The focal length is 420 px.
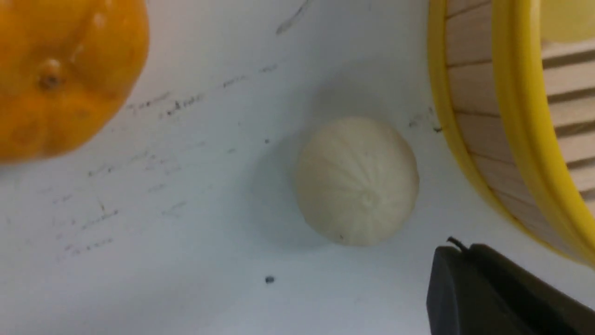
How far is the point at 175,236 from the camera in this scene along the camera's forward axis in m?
0.190

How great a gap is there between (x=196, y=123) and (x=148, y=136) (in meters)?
0.021

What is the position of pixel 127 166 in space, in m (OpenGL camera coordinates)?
(-0.075, 0.003, -0.183)

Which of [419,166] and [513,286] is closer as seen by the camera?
[513,286]

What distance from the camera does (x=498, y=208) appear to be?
196 millimetres

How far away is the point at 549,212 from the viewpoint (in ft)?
0.482

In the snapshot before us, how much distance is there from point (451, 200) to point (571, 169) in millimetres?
50

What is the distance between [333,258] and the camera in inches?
7.84

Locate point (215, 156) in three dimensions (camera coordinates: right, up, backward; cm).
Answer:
(-3.7, 0.7, -18.6)

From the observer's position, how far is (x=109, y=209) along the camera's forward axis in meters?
0.185

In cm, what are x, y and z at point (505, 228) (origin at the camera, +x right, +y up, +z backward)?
(10.1, -2.7, -20.6)

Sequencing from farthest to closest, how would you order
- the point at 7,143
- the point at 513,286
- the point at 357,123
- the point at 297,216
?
the point at 297,216
the point at 357,123
the point at 7,143
the point at 513,286

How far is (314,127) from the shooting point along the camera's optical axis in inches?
7.42

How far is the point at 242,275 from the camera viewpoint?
19.6cm

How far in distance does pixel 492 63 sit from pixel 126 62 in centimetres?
12.0

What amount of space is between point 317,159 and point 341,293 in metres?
0.075

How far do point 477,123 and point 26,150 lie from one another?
0.513ft

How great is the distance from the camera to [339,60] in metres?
0.185

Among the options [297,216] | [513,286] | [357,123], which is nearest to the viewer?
[513,286]

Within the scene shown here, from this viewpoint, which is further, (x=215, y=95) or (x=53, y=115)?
(x=215, y=95)

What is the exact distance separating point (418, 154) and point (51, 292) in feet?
0.581

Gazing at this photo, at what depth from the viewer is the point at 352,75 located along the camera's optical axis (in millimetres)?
187

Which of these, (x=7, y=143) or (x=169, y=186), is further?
(x=169, y=186)
